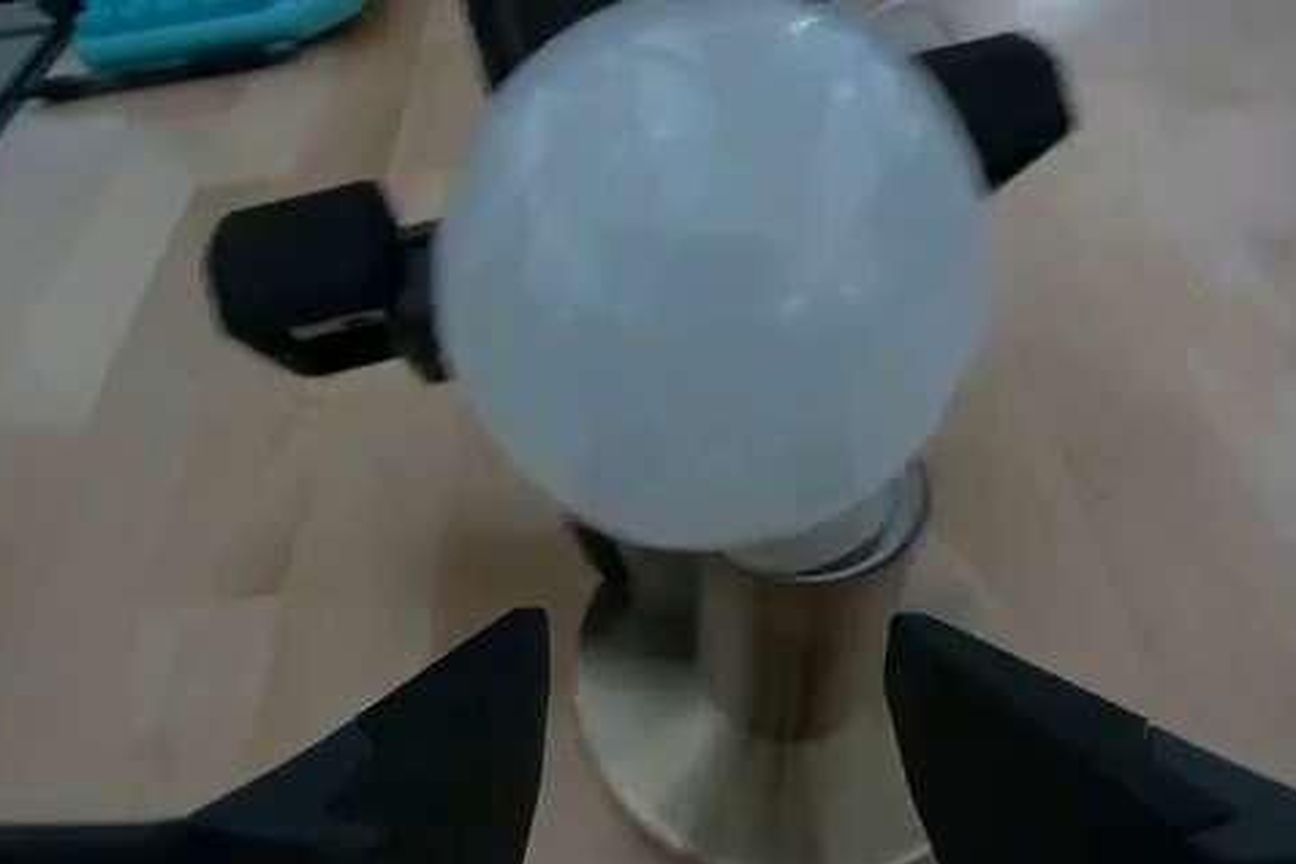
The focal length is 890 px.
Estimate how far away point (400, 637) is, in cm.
22.9
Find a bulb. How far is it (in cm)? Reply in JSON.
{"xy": [710, 245], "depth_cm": 8.8}
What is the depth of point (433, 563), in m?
0.243
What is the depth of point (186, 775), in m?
0.210
